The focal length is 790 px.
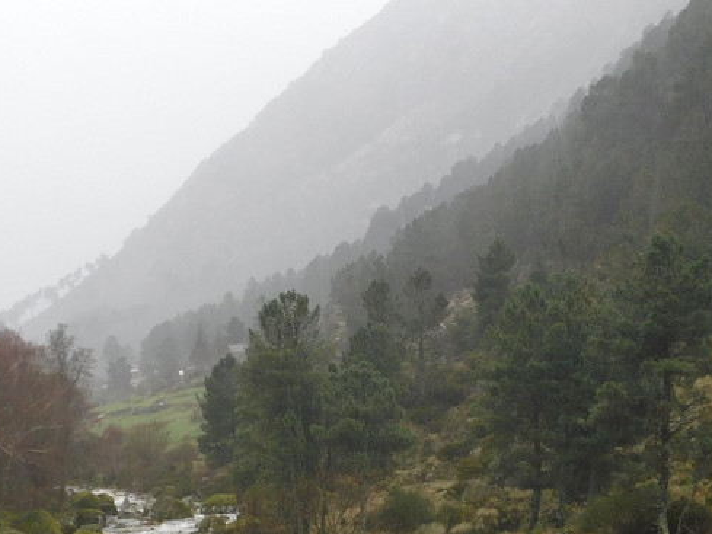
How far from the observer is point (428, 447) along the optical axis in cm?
5384

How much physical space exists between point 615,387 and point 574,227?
45.2 metres

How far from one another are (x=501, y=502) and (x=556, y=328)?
35.7 ft

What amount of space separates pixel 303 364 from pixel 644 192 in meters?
41.5

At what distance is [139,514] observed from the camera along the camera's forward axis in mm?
53055

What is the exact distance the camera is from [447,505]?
1632 inches

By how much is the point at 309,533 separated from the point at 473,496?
11.2 m

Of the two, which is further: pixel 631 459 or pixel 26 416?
pixel 26 416

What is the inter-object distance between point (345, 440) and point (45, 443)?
58.8 feet

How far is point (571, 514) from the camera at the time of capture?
36065 millimetres

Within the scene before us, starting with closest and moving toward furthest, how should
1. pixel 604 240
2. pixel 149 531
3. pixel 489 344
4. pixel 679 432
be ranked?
pixel 679 432 → pixel 149 531 → pixel 489 344 → pixel 604 240

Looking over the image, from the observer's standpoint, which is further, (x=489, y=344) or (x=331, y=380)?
(x=489, y=344)

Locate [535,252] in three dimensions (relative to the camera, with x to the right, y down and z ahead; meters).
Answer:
(17.96, -1.25, 78.73)

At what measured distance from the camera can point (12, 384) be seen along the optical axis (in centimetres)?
4155

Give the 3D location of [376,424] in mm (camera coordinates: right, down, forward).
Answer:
(1111, 8457, 41356)

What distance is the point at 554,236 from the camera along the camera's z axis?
3039 inches

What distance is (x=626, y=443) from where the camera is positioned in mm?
32753

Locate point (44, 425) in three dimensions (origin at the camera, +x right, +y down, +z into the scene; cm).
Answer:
(-1536, 793, 3866)

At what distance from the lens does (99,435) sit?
7198 cm

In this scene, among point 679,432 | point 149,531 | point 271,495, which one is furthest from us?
point 149,531

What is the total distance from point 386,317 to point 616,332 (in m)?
33.5

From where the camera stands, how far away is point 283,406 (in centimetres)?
4293

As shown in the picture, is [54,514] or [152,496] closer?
[54,514]
